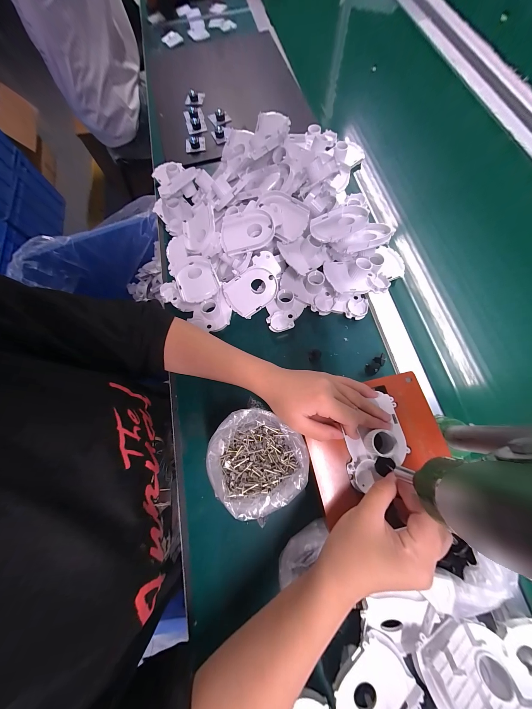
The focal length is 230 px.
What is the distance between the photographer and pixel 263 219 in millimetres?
351

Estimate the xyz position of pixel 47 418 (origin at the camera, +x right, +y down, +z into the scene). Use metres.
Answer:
(-0.172, 0.051, 0.177)

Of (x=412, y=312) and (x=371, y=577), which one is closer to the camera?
(x=371, y=577)

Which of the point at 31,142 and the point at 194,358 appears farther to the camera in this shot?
the point at 31,142

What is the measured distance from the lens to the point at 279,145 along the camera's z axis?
0.376 m

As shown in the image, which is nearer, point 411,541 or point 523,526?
point 523,526

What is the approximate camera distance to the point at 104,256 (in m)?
0.655

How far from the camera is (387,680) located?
233 millimetres

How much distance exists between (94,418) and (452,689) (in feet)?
1.318

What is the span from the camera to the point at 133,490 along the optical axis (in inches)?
8.10

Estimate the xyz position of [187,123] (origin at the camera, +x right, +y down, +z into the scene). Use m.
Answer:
(-0.183, -0.536, 0.522)

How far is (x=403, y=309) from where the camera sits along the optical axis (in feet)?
1.327

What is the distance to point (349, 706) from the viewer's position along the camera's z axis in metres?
0.226

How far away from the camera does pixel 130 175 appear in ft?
3.105

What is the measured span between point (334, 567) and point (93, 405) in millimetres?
252

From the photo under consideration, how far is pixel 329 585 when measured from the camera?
0.619 feet

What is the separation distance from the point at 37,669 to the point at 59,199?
188.5cm

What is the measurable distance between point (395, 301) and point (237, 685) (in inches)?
20.08

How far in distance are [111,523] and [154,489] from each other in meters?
0.049

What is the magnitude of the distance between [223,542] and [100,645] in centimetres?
16.3

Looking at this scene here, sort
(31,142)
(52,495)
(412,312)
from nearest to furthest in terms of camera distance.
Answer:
(52,495) < (412,312) < (31,142)

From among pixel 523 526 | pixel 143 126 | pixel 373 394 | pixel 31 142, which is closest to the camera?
pixel 523 526

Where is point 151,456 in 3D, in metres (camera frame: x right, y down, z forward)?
(-0.121, 0.108, 0.236)
